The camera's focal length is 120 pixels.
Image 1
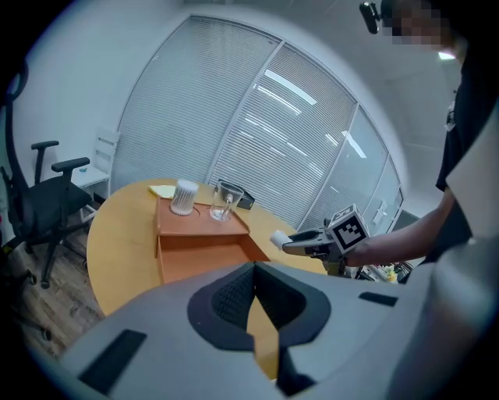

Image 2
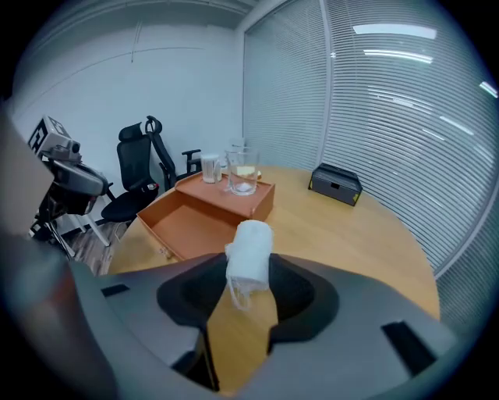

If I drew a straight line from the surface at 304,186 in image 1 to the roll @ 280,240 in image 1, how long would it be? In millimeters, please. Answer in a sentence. My estimate is 995 millimetres.
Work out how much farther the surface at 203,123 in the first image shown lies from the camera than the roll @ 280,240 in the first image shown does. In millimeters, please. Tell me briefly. 526 millimetres farther.
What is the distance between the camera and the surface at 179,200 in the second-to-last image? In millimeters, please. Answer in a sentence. Its depth is about 249 millimetres.
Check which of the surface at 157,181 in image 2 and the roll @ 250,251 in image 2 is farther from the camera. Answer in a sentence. I'd go with the surface at 157,181 in image 2.
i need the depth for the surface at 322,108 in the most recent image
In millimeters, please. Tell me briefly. Maybe 594 millimetres.
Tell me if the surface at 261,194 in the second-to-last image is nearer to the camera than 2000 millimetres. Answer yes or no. yes
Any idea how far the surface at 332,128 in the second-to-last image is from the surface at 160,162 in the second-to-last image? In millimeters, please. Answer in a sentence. The distance is about 1704 millimetres.
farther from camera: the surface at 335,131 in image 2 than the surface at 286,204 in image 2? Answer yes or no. yes
